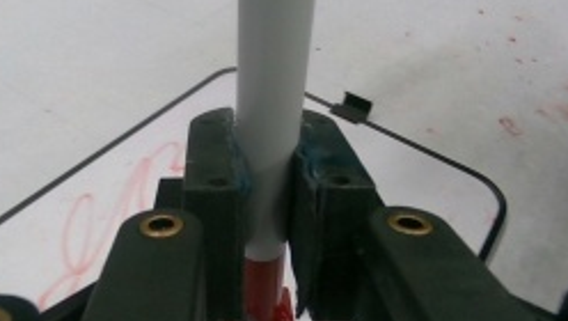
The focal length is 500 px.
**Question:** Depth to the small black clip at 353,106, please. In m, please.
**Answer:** 0.270

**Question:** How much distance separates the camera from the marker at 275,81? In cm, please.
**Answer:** 8.6

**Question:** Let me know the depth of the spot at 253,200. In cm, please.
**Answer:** 9.7

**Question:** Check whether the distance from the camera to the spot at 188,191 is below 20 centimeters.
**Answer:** yes

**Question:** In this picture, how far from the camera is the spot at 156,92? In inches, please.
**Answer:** 10.5

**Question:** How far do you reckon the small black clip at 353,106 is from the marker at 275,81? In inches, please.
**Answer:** 7.4

